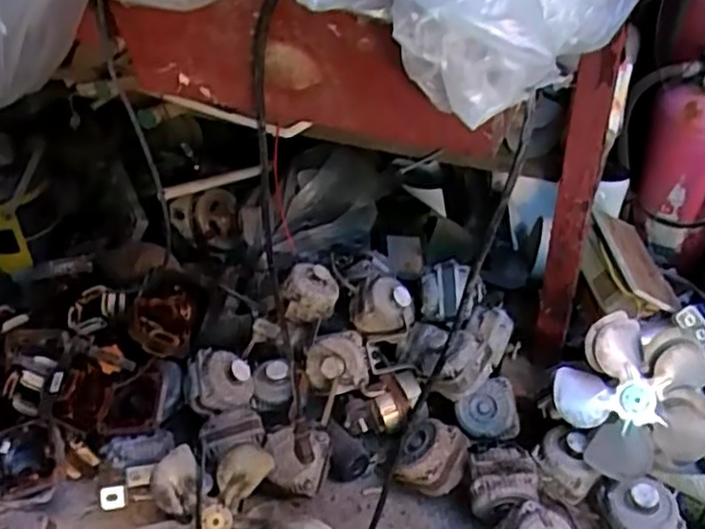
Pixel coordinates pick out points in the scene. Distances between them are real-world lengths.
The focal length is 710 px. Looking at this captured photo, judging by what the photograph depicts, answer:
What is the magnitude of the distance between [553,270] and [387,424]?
0.990 feet

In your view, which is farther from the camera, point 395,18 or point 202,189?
point 202,189

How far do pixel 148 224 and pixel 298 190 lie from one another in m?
0.268

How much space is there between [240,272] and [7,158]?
41.1cm

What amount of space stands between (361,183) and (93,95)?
0.467 m

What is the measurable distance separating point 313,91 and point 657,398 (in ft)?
1.891

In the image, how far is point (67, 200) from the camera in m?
1.383

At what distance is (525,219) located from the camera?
1.166 metres

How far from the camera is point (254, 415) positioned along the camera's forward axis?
939 millimetres

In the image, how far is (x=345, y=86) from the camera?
541 mm

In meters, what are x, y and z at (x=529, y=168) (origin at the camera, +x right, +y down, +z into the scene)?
(0.222, -0.121, 0.887)

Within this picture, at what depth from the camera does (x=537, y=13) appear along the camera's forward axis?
0.412 metres

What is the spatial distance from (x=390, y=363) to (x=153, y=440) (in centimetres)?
33.9

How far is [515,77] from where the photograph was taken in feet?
1.450

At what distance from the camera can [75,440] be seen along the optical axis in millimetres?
910

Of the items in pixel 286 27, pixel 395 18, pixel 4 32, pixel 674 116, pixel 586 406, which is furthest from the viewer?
pixel 674 116

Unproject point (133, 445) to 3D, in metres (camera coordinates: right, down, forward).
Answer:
(-0.275, 0.227, 0.896)

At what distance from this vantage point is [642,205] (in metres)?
1.094

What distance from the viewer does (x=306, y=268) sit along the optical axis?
104.9 cm

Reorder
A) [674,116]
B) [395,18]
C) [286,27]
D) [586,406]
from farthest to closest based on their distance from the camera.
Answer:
[674,116] → [586,406] → [286,27] → [395,18]

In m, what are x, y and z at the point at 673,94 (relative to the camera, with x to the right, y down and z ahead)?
(0.447, -0.236, 0.979)

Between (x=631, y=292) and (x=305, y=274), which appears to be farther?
(x=305, y=274)
